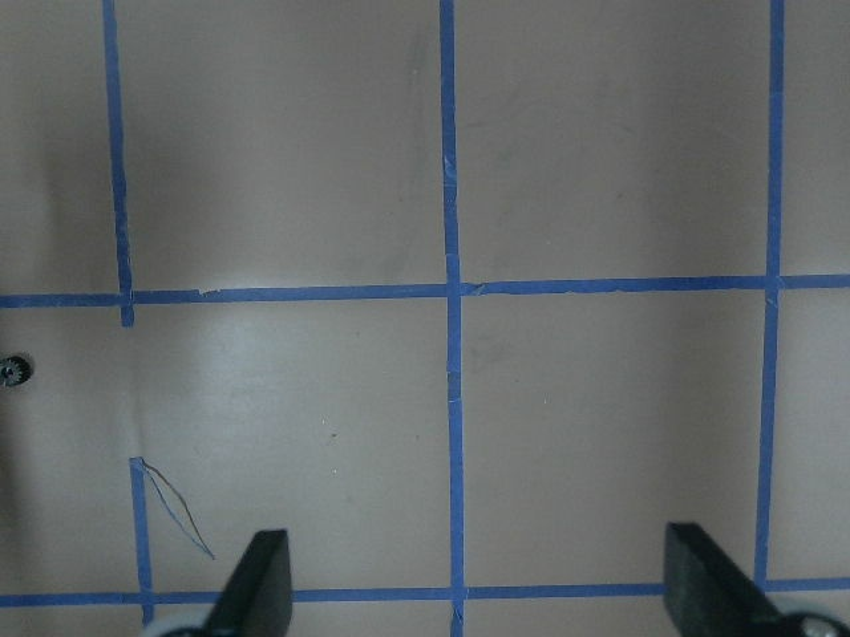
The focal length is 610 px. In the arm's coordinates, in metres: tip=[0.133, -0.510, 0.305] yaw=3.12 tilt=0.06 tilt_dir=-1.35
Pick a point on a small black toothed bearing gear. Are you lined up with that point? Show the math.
Small black toothed bearing gear: pixel (16, 370)
Where the gripper would land: (451, 379)
Offset right in the image ≈ -0.326 m
Offset up in the image ≈ 0.014 m
Image right, in the arm's axes = (cos(yaw), sin(yaw)) = (cos(3.12), sin(3.12)) = (-1.000, 0.022)
Image up, in the arm's axes = (-sin(yaw), cos(yaw)) = (-0.022, -1.000)
Move = offset right × image right + offset up × image up = -0.326 × (-1.000, 0.022) + 0.014 × (-0.022, -1.000) = (0.326, -0.021) m
New position = tip + move = (0.133, -0.510) + (0.326, -0.021) = (0.459, -0.531) m
Length of the move = √(0.326² + (-0.021)²) = 0.327 m
Lined up (within 0.02 m)? 0.327 ≥ 0.02, so no
